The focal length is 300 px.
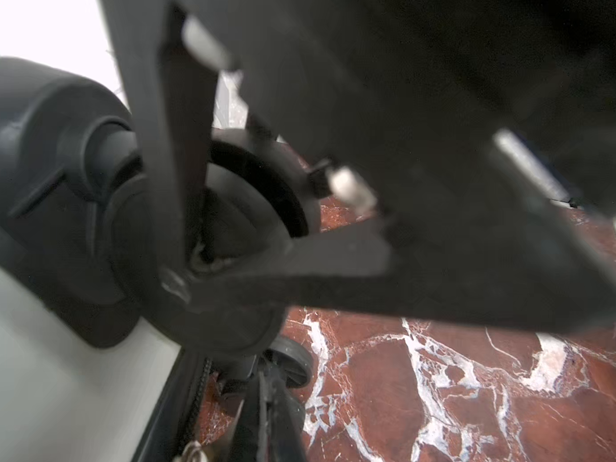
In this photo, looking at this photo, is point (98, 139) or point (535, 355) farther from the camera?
point (535, 355)

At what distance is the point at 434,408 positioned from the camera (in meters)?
0.24

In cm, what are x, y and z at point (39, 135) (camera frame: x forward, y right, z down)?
(6.9, -7.0, -2.3)

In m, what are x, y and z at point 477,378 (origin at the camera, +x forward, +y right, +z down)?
(0.258, 0.129, 0.107)

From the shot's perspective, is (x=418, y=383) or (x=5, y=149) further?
(x=418, y=383)

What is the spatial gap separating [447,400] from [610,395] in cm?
12.1

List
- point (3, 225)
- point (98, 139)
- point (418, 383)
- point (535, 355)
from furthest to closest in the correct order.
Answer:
point (535, 355) → point (418, 383) → point (98, 139) → point (3, 225)

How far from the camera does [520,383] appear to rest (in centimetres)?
25.9

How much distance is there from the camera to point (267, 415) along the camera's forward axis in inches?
2.95

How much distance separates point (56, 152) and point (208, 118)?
55mm

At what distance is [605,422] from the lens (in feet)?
0.81

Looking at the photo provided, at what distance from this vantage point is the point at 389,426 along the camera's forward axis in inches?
9.01

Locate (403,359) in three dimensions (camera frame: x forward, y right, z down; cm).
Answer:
(26.4, 7.6, 9.9)

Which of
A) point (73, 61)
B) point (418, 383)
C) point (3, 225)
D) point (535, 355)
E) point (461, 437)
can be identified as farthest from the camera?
point (73, 61)

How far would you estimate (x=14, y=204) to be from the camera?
0.205ft

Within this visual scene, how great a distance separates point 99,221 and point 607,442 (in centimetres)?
33.4

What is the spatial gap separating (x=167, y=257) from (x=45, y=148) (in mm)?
44

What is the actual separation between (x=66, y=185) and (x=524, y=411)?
12.21 inches

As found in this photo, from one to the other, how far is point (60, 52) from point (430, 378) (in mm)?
622

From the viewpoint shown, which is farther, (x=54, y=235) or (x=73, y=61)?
(x=73, y=61)

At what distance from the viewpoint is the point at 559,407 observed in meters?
0.25

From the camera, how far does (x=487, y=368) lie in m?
0.27

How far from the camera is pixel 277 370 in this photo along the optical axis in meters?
0.21
